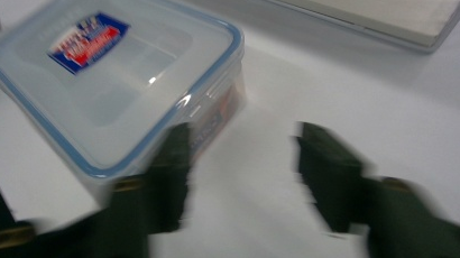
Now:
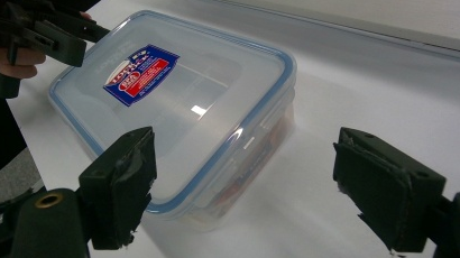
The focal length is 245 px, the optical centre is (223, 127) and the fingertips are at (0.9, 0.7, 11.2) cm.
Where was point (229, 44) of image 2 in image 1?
[180, 15]
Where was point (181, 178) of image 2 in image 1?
[127, 144]
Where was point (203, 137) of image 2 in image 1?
[150, 105]
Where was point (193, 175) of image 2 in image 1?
[139, 141]
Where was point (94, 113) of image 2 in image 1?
[38, 82]
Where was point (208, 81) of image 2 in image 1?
[157, 51]
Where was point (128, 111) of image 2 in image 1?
[75, 80]
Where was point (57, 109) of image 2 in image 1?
out of view
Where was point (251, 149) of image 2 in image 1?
[198, 118]
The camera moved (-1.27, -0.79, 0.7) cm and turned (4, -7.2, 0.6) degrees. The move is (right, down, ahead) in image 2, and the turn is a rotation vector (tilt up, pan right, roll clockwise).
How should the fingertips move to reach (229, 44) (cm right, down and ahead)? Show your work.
Match in image 1: (180, 15)
Lens distortion: small
With the camera's turn undone = (180, 15) rotated by (-4, 7.2, -0.6) degrees = (211, 37)
Disparity in x = 211 − 229 = -18 px
Pixels from centre = 211 − 223 = -12 px
Depth = (focal length × move right − pixels from centre × move ahead) ÷ disparity = (245 × (-1.27) − (-12) × 0.7) ÷ (-18) = (-311.15 − (-8.4)) ÷ (-18) = -302.75 ÷ (-18) = 16.8 cm
Right of the camera = (x − centre x) × depth ÷ focal length = (229 − 223) × 16.8 ÷ 245 = 0.4 cm
Down from the camera = (y − centre y) × depth ÷ focal length = (44 − 127) × 16.8 ÷ 245 = -5.7 cm
From the fingertips = (right, down, depth) − fingertips = (0.4, -5.7, 16.8) − (0.9, 0.7, 11.2) = (-0.5, -6.4, 5.6) cm
Would closing now pinch that exact spot? no
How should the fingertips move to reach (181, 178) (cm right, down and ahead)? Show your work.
Match in image 1: (127, 144)
Lens distortion: small
With the camera's turn undone = (127, 144) rotated by (-4, 7.2, -0.6) degrees = (161, 161)
Disparity in x = 161 − 181 = -20 px
Pixels from centre = 161 − 223 = -62 px
Depth = (focal length × move right − pixels from centre × move ahead) ÷ disparity = (245 × (-1.27) − (-62) × 0.7) ÷ (-20) = (-311.15 − (-43.4)) ÷ (-20) = -267.75 ÷ (-20) = 13.4 cm
Right of the camera = (x − centre x) × depth ÷ focal length = (181 − 223) × 13.4 ÷ 245 = -2.3 cm
Down from the camera = (y − centre y) × depth ÷ focal length = (178 − 127) × 13.4 ÷ 245 = 2.8 cm
From the fingertips = (right, down, depth) − fingertips = (-2.3, 2.8, 13.4) − (0.9, 0.7, 11.2) = (-3.2, 2.1, 2.2) cm
Would closing now pinch that exact spot? no
